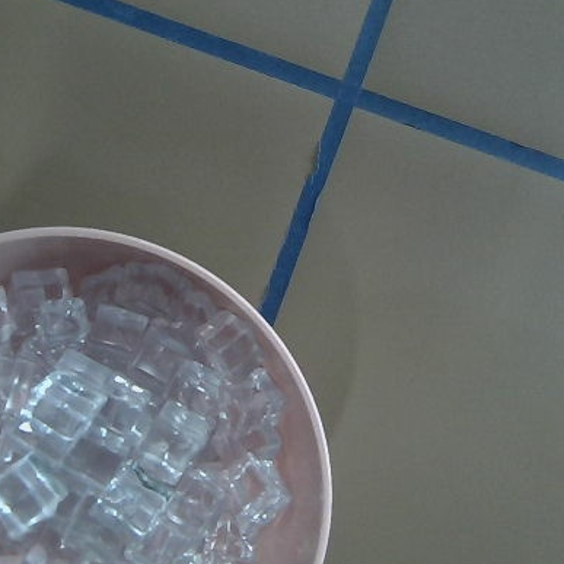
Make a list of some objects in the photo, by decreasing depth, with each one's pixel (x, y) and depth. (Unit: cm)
1. clear plastic cube: [260, 494]; 30.4 cm
2. clear plastic cube: [197, 502]; 30.2 cm
3. clear plastic cube: [229, 344]; 30.0 cm
4. clear plastic cube: [28, 289]; 30.0 cm
5. clear plastic cube: [114, 325]; 29.9 cm
6. clear plastic cube: [197, 386]; 29.9 cm
7. clear plastic cube: [128, 506]; 29.8 cm
8. clear plastic cube: [64, 321]; 29.5 cm
9. clear plastic cube: [177, 433]; 29.3 cm
10. clear plastic cube: [89, 465]; 29.2 cm
11. clear plastic cube: [61, 407]; 28.8 cm

